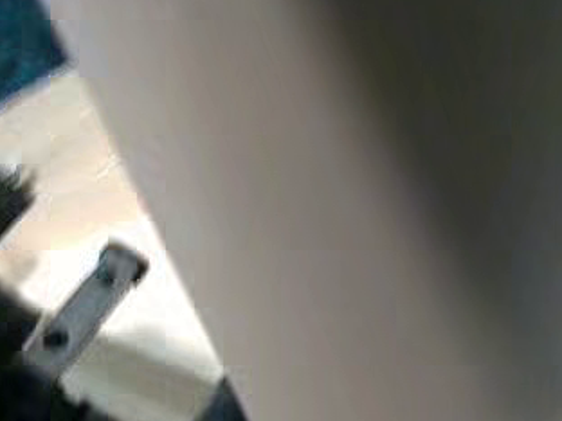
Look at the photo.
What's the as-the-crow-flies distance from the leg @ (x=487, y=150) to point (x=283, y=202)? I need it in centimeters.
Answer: Around 1.4 cm, point to point.
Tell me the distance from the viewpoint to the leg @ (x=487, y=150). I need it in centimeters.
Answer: 4.5 cm from the camera.
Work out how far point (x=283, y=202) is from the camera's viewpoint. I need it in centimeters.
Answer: Somewhere near 5.1 cm.
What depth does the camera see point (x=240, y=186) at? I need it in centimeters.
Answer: Roughly 5.1 cm from the viewpoint.
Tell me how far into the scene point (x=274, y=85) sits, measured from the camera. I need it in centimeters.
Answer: Looks like 4.6 cm.
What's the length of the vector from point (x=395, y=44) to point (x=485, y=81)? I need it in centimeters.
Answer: That's roughly 0.6 cm.
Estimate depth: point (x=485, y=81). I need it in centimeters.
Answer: I'd say 4.2 cm.
